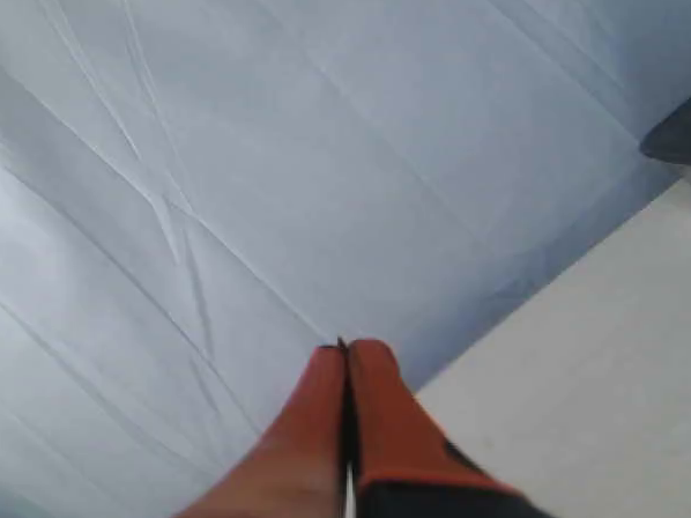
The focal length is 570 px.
The camera's distance to the spot at pixel 339,42 comes out to 19 inches.
In the real scene, the spot at pixel 62,323 and the spot at pixel 198,183 are separated by 8 inches, point to point.
The depth of the spot at pixel 198,183 is 20 inches.
The estimated distance from the spot at pixel 415,69 to the spot at pixel 16,82 is 13 inches.
In the depth comparison of the spot at pixel 224,390 and the spot at pixel 415,69, the closer one is the spot at pixel 415,69.
The spot at pixel 239,193 lies at roughly 21 inches from the camera.
From the lens, the spot at pixel 62,323 is about 22 inches away.
In this image, the depth of the spot at pixel 16,82 is roughly 19 inches.
